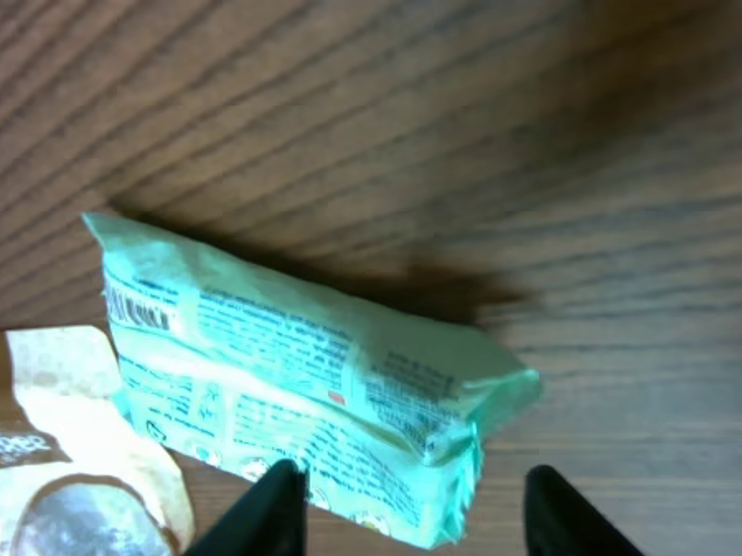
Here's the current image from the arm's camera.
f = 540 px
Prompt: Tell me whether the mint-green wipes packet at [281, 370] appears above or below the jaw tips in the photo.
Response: above

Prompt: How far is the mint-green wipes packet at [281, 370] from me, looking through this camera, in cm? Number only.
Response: 13.7

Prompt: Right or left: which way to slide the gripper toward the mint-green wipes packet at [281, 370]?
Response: left

